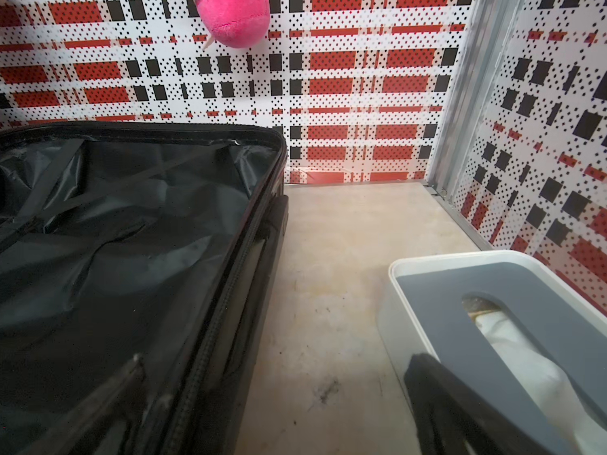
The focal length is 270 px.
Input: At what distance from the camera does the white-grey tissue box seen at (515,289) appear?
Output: 241 mm
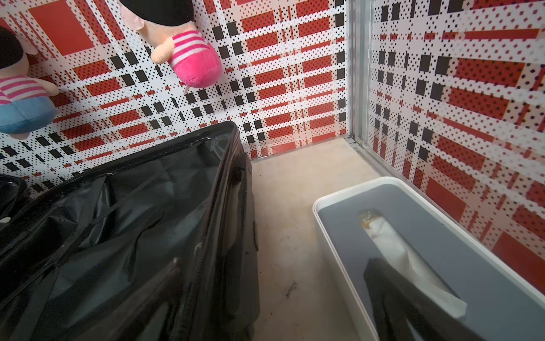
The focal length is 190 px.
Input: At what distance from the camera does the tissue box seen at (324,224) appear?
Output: 246 mm
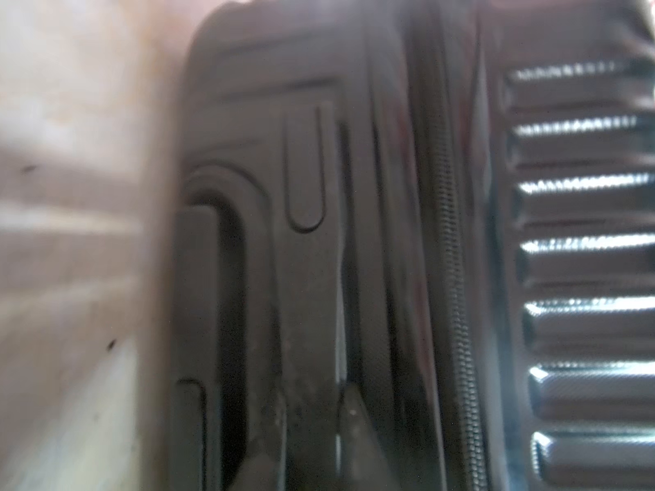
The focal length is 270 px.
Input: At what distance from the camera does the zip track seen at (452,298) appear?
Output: 92 mm
